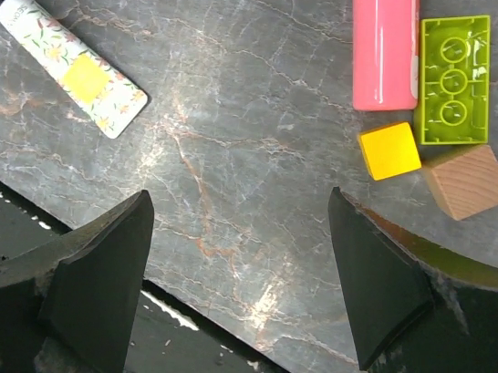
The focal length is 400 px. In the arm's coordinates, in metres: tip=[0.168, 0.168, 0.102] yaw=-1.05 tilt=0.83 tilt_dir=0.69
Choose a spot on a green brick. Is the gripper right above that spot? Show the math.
Green brick: at (451, 112)
Where the gripper would land: (270, 172)
Offset right in the image ≈ 0.097 m
Offset up in the image ≈ 0.034 m
Image right, in the arm's axes = (cos(yaw), sin(yaw)) = (cos(-1.05), sin(-1.05)) = (0.498, -0.867)
Image up, in the arm's axes = (-sin(yaw), cos(yaw)) = (0.867, 0.498)
Move = offset right × image right + offset up × image up = 0.097 × (0.498, -0.867) + 0.034 × (0.867, 0.498) = (0.078, -0.067) m
New position = tip + move = (0.168, 0.168) + (0.078, -0.067) = (0.246, 0.101) m
Length of the move = √(0.078² + (-0.067)²) = 0.103 m
Lined up (within 0.02 m)? 0.103 ≥ 0.02, so no
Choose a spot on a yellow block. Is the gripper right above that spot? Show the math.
Yellow block: at (387, 142)
Where the gripper would land: (270, 172)
Offset right in the image ≈ 0.064 m
Offset up in the image ≈ 0.020 m
Image right, in the arm's axes = (cos(yaw), sin(yaw)) = (cos(-1.05), sin(-1.05)) = (0.498, -0.867)
Image up, in the arm's axes = (-sin(yaw), cos(yaw)) = (0.867, 0.498)
Move = offset right × image right + offset up × image up = 0.064 × (0.498, -0.867) + 0.020 × (0.867, 0.498) = (0.049, -0.046) m
New position = tip + move = (0.168, 0.168) + (0.049, -0.046) = (0.217, 0.122) m
Length of the move = √(0.049² + (-0.046)²) = 0.067 m
Lined up (within 0.02 m)? 0.067 ≥ 0.02, so no
